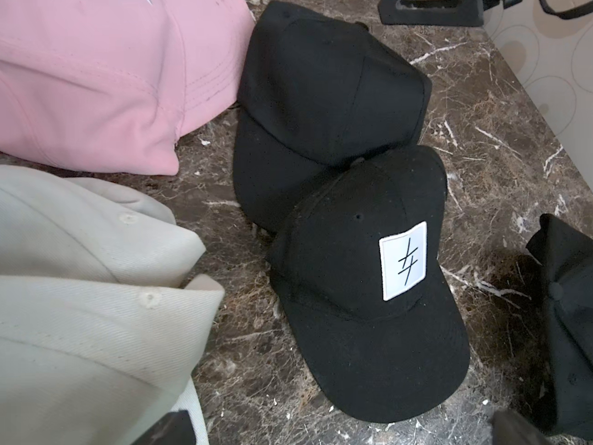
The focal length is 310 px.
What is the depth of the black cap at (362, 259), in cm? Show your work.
Actual span ≈ 19.7 cm
Edges: (350, 169), (384, 422)
Span in pixels = √((384 − 350)² + (422 − 169)²) = 255 px
Distance from the camera = focal length × actual span / span in pixels = 310 × 19.7 / 255 = 23.9 cm
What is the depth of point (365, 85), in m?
0.280
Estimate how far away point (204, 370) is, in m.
0.220
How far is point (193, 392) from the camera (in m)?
0.198
